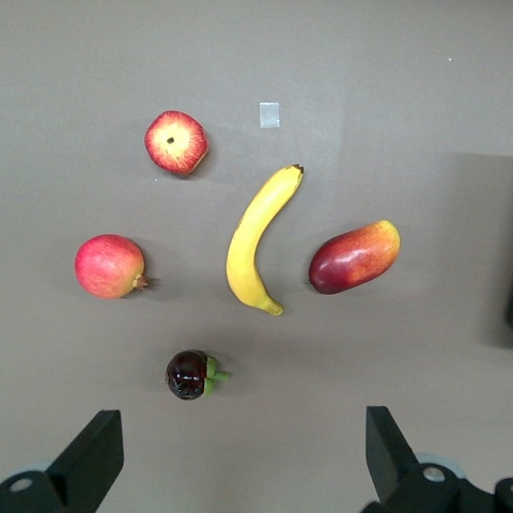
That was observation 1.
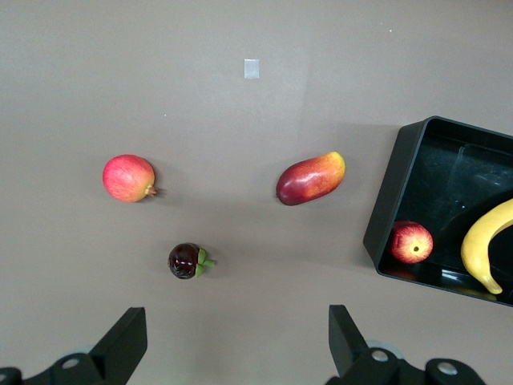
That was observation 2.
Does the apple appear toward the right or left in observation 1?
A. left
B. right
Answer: A.
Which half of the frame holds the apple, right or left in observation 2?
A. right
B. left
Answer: A.
